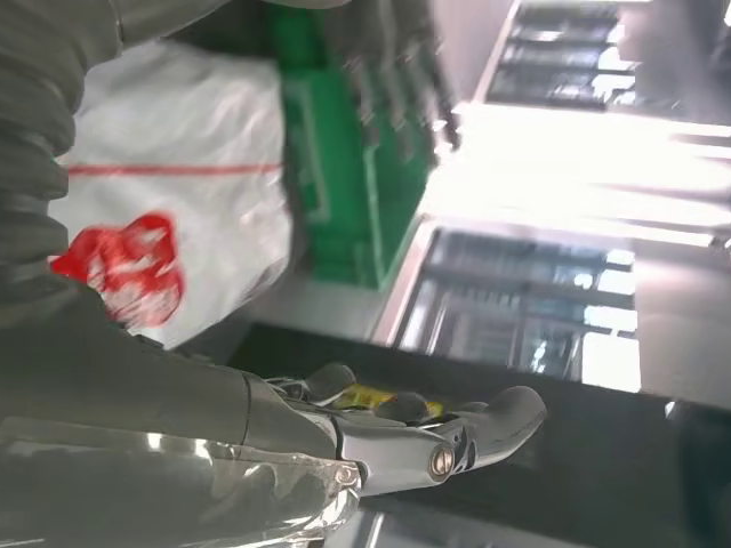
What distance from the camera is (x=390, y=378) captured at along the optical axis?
448mm

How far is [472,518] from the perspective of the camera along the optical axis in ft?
1.156

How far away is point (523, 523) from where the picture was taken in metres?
0.346

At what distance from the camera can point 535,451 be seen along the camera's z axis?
379 millimetres

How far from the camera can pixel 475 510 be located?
1.166 feet

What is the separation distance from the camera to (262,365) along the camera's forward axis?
1.559 feet

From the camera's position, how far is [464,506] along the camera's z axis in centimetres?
35.9

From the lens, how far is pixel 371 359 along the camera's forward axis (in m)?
0.465
